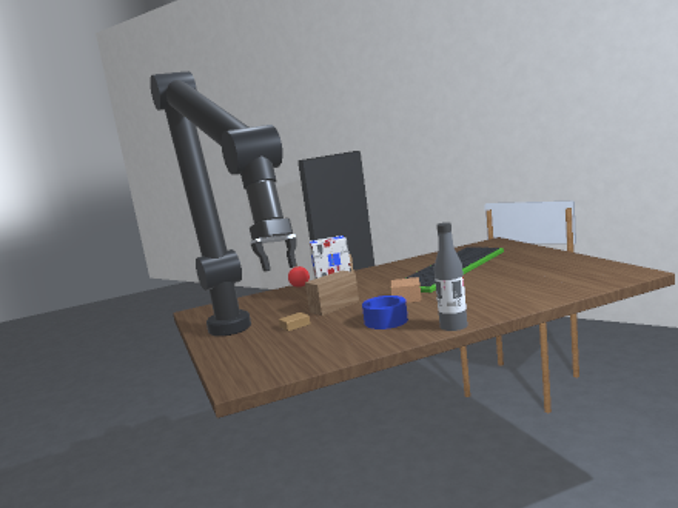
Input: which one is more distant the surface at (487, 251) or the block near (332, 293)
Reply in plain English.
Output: Seen from the camera, of the surface at (487, 251) and the block near (332, 293) the further one is the surface at (487, 251).
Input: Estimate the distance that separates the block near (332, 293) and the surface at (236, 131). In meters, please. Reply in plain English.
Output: Measured in 3D, the distance from the block near (332, 293) to the surface at (236, 131) is 0.56 metres.
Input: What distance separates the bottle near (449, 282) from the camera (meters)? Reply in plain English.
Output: The estimated depth of the bottle near (449, 282) from the camera is 1.27 metres.
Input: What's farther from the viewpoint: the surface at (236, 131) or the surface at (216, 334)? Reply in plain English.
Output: Seen from the camera, of the surface at (236, 131) and the surface at (216, 334) the further one is the surface at (216, 334).
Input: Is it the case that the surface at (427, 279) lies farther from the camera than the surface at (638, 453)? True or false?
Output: false
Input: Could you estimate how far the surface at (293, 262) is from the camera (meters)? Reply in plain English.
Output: The estimated depth of the surface at (293, 262) from the camera is 1.14 metres.
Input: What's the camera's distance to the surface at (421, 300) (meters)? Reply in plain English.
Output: The surface at (421, 300) has a depth from the camera of 1.53 metres.
